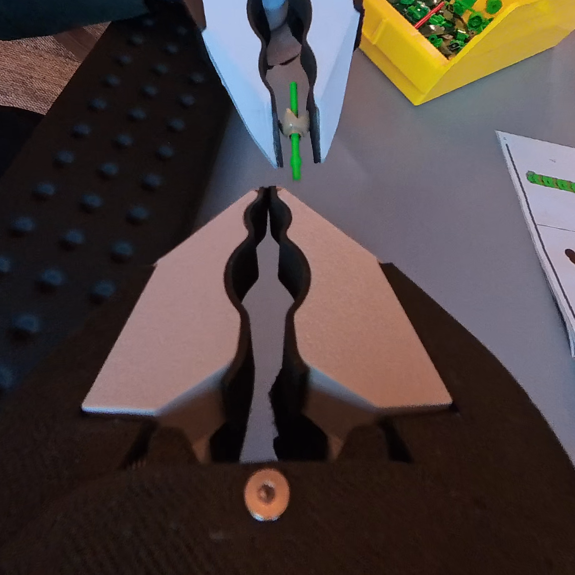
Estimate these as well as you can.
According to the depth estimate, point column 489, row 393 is 72 mm from the camera.
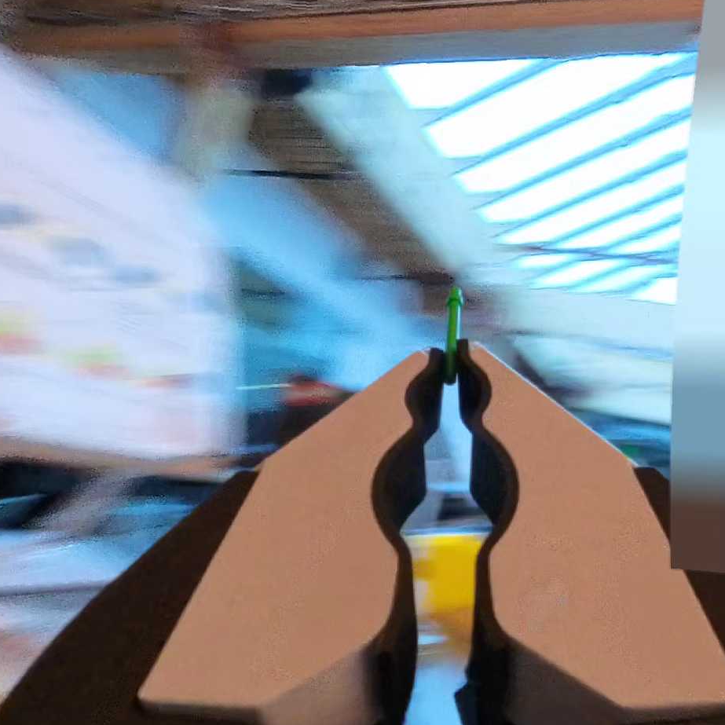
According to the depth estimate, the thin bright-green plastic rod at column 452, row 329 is 146 mm from the camera.
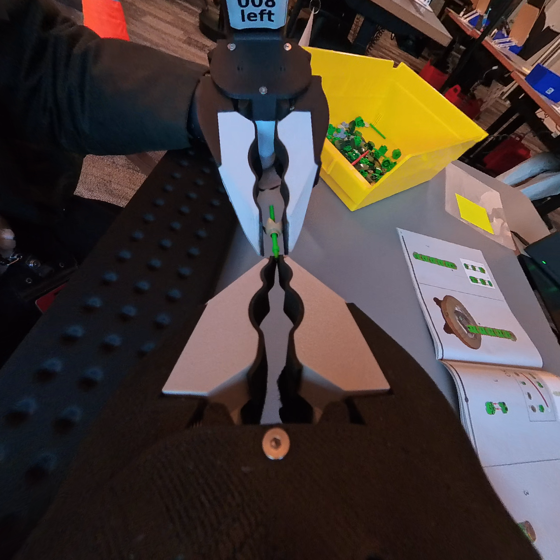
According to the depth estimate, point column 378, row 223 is 352 mm from the camera.
